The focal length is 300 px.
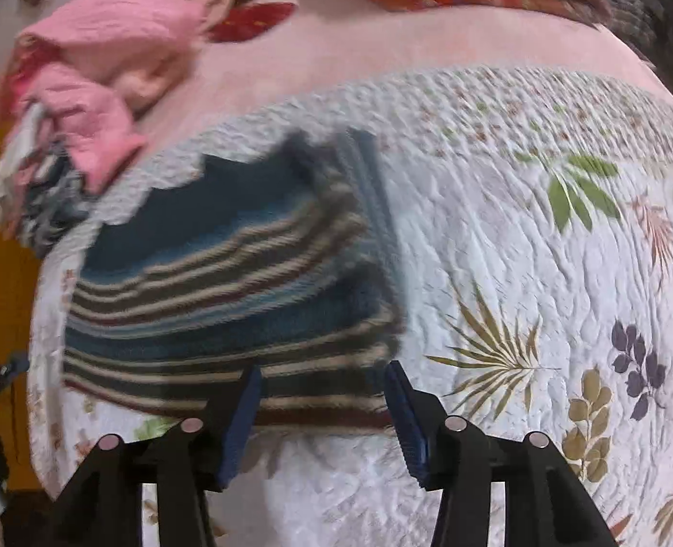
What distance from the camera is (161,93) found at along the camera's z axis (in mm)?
516

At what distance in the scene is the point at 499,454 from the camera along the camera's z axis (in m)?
0.06

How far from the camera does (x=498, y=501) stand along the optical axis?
143 mm

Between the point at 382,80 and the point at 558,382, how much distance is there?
0.37 m

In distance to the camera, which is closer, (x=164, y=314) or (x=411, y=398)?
(x=411, y=398)

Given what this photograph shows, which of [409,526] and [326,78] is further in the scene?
[326,78]

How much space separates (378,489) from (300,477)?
0.213 ft

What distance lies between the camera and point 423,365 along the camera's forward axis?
7.89 inches

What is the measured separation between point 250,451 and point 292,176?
25.3 cm

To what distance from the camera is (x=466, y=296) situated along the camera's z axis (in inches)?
8.03

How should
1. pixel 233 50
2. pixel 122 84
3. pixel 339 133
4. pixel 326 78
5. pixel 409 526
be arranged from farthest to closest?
pixel 233 50 → pixel 122 84 → pixel 326 78 → pixel 339 133 → pixel 409 526

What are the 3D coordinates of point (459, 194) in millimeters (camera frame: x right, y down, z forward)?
(104, -68, 230)

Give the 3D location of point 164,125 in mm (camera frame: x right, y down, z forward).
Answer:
(-340, -306, 467)

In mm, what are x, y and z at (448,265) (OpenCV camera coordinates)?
(86, -7, 216)

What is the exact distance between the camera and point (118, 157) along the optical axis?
42.3 cm

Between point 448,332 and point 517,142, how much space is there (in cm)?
19.7

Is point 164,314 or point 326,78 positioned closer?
point 164,314

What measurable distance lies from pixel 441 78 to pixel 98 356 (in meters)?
0.58

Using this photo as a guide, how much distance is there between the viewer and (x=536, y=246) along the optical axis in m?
0.20

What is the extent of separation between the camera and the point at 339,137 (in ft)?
0.75

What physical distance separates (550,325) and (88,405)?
584mm

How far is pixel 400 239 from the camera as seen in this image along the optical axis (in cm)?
23.7

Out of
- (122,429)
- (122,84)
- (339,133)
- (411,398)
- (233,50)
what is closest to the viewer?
(411,398)
